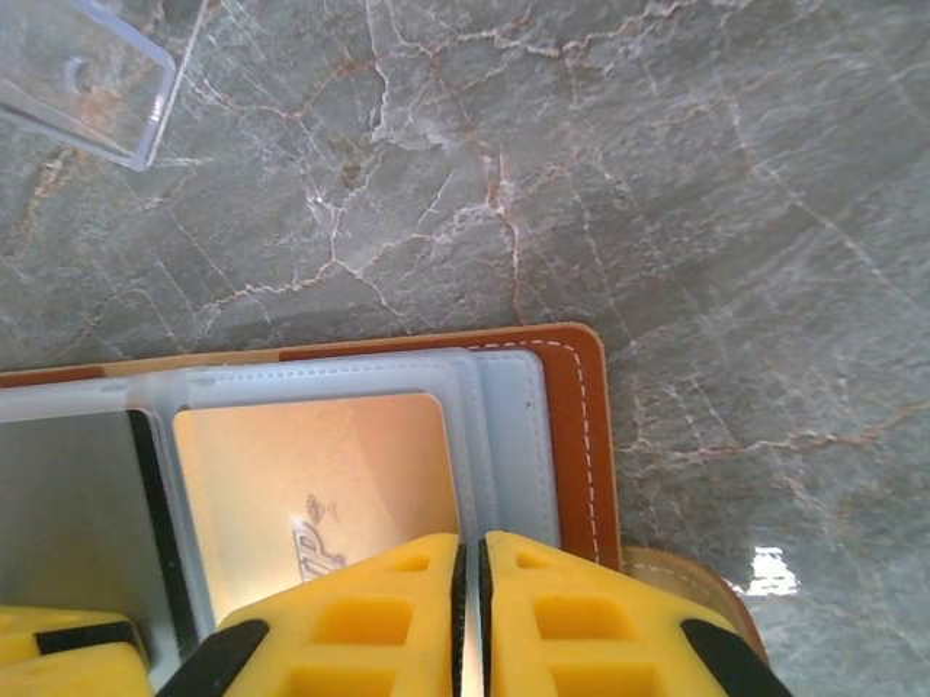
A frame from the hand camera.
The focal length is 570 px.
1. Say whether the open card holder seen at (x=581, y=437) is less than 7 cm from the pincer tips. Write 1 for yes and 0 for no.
1
